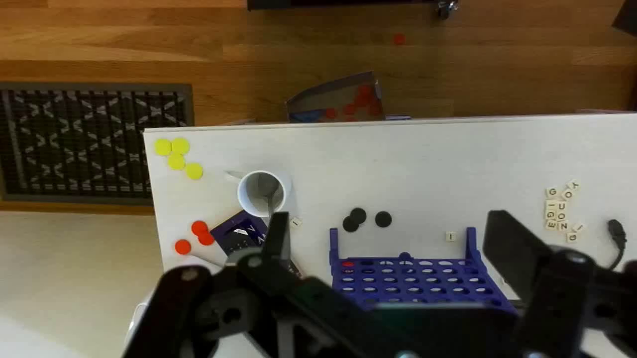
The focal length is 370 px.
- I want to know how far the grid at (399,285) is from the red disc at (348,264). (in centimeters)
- That's roughly 10.8 cm.
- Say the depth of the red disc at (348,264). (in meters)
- 0.650 m or so.
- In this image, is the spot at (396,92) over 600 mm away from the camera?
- yes
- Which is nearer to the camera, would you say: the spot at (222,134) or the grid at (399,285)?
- The grid at (399,285) is closer.
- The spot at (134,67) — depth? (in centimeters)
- Looks like 126.5 cm.
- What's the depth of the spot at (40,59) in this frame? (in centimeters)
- I'd say 128.6 cm.
